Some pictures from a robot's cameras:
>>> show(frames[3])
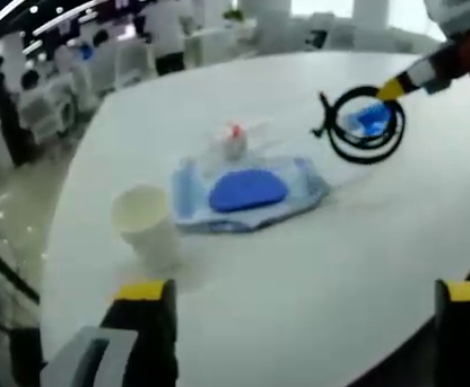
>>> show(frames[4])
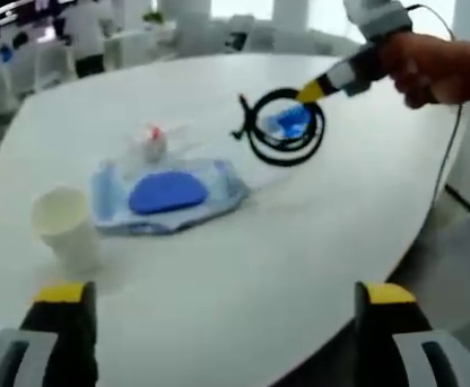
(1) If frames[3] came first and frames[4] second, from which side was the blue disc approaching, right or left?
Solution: right
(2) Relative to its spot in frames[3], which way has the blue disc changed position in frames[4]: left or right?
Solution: left
